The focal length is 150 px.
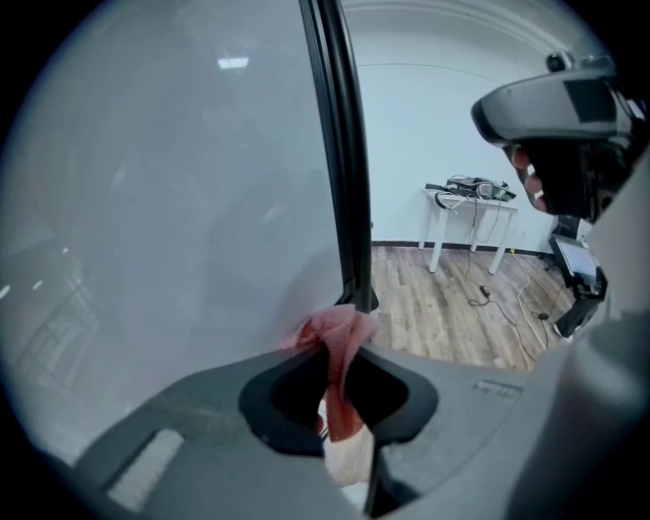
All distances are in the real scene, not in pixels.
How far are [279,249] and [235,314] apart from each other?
43 millimetres

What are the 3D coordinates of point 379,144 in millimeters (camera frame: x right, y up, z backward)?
(555, 1310, -1385)

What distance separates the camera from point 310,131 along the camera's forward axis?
0.262 ft

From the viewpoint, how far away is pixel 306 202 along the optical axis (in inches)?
3.67

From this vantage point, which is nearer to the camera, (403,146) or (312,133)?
(312,133)

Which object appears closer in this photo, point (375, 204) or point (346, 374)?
point (346, 374)

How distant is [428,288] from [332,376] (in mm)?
1451

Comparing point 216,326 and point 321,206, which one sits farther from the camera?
point 321,206

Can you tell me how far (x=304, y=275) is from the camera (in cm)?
10.7

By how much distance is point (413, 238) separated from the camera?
1787mm

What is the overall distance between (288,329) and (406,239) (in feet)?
6.668

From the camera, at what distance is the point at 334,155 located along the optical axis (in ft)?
0.326

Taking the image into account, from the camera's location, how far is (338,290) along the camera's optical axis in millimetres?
151

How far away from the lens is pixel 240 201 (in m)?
0.061

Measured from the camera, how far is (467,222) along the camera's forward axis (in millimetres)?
1514

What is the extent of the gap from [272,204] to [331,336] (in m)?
0.086

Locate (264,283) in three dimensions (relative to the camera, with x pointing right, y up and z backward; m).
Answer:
(-0.036, -0.011, -0.082)

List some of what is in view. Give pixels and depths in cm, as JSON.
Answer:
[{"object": "cloth", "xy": [337, 340], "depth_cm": 9.1}]
